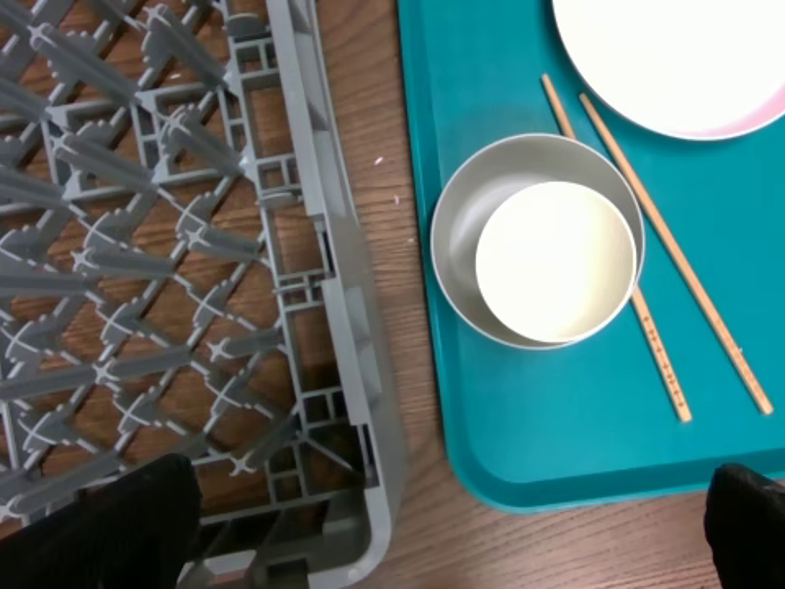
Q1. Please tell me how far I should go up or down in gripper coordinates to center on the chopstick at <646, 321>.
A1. You'd move 9.3 cm down.

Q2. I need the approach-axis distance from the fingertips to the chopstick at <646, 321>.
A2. I'd say 23.0 cm.

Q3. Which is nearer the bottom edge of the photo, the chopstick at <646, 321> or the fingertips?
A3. The fingertips are closer to the bottom edge than the chopstick at <646, 321>.

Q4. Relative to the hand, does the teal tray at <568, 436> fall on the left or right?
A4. Looks like right.

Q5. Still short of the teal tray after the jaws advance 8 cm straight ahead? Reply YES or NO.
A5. YES

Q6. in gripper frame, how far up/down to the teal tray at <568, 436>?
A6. You'd move 15.9 cm down.

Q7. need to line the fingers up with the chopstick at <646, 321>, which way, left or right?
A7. From what I can see, right.

